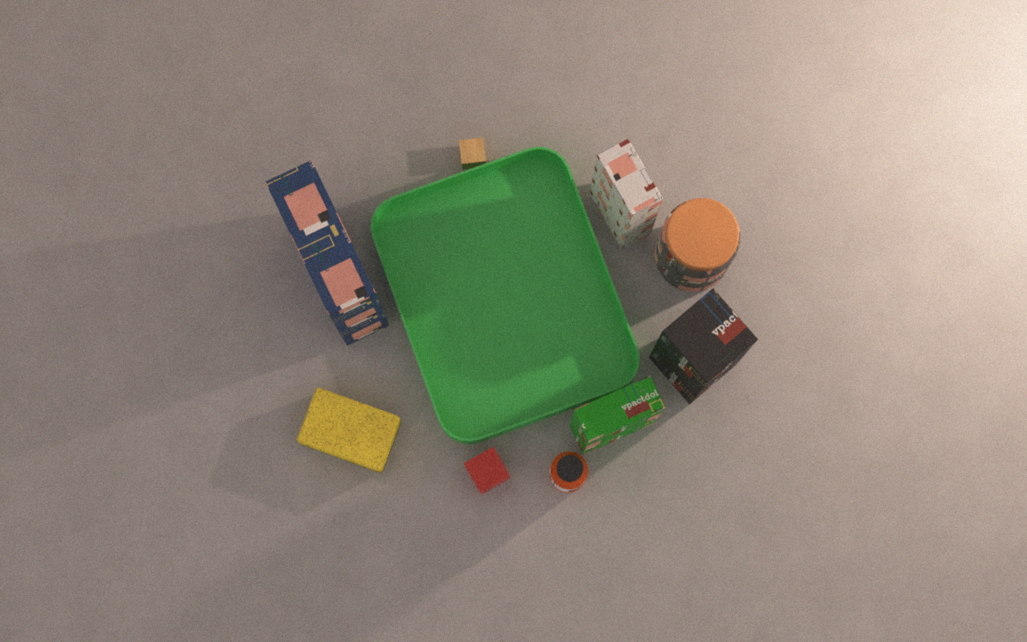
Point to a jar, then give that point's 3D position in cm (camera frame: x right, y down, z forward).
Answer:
(697,244), at (20.7, -8.6, 206.9)

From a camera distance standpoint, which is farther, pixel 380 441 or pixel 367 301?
pixel 380 441

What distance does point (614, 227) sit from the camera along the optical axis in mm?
2162

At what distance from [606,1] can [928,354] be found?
0.576 meters

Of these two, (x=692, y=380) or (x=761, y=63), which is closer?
(x=692, y=380)

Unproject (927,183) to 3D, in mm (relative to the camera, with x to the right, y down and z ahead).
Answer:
(496, -165, 2212)

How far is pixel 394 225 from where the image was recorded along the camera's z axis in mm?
2200

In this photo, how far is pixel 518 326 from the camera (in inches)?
85.82

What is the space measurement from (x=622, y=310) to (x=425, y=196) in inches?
10.84

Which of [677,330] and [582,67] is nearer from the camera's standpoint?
[677,330]

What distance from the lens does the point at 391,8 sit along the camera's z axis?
2.247m

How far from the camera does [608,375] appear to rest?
217.0 cm

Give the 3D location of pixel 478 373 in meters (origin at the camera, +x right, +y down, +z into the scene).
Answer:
(-0.041, 0.062, 2.171)

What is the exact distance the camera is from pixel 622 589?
2.133 m

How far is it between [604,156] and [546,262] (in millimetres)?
210

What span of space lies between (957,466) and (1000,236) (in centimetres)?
28.2

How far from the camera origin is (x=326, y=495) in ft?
7.054

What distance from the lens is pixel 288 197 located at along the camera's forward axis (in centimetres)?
198.5
